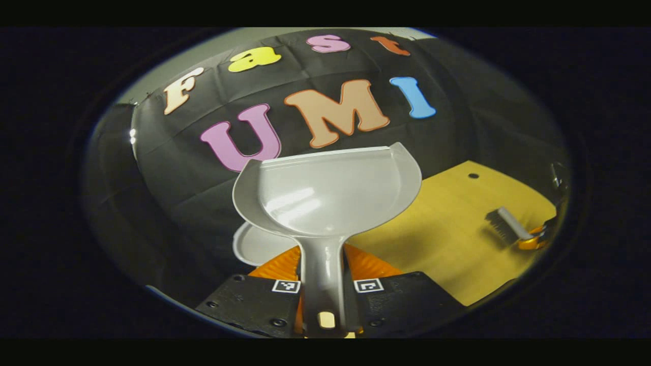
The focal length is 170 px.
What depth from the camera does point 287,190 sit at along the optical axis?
7.14 inches

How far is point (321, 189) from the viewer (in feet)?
0.58

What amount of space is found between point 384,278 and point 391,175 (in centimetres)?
13.2

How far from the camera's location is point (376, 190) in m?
0.17

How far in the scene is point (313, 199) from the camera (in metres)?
0.17

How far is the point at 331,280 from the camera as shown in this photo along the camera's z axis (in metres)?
0.09

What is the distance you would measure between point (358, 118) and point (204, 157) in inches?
29.66

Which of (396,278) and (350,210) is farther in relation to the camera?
(350,210)

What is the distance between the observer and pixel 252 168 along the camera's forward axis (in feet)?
0.63

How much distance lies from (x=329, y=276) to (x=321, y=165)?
13.8 cm

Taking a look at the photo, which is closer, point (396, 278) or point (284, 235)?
point (396, 278)

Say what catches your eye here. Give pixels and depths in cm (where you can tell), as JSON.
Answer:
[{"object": "broom", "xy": [503, 223]}, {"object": "desk", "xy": [447, 239]}, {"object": "grey dustpan", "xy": [330, 195], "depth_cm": 17.1}, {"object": "white garbage bin", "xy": [250, 247]}]

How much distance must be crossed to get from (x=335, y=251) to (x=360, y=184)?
0.09m

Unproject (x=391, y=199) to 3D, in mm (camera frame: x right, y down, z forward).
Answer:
(68, 17, 155)

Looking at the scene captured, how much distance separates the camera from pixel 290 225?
15.7 centimetres

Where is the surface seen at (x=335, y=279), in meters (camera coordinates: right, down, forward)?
(0.007, 0.074, 0.093)

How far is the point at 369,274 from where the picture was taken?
0.08 meters
